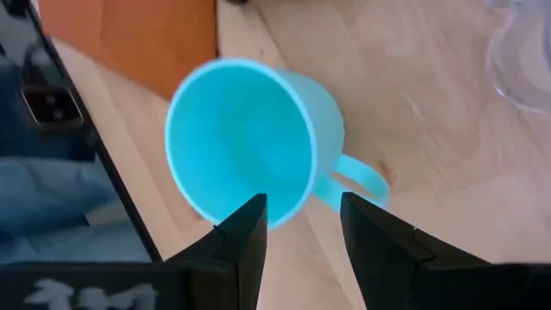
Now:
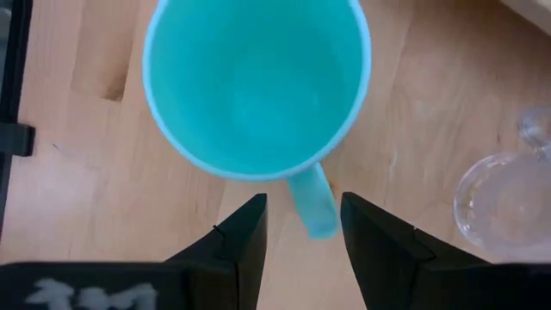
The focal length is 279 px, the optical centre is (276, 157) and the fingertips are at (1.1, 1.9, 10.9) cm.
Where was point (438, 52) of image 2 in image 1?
out of view
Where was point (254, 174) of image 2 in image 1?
[292, 207]
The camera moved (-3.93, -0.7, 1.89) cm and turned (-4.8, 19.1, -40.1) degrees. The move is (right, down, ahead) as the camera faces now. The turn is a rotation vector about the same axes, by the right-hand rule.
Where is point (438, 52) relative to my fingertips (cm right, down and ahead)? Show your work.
In image 1: out of view, so can't triangulate
Estimated depth ≈ 17.0 cm
Right of the camera ≈ 10.0 cm
Down from the camera ≈ -6.5 cm
From the fingertips = (right, down, depth) − fingertips = (10.0, -6.5, 17.0) − (1.1, 1.9, 10.9) = (8.9, -8.4, 6.1) cm
Between the fingers? no
